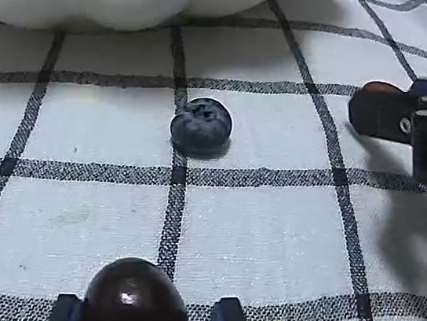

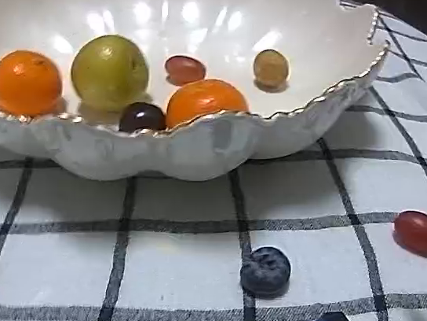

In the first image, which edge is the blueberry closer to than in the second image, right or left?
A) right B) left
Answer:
B)
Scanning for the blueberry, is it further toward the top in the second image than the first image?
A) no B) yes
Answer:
A)
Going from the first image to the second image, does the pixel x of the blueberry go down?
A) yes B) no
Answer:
B)
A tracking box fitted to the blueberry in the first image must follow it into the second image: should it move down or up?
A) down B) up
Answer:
A)
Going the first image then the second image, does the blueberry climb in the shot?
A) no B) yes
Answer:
A)
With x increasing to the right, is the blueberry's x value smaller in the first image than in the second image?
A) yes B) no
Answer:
A)
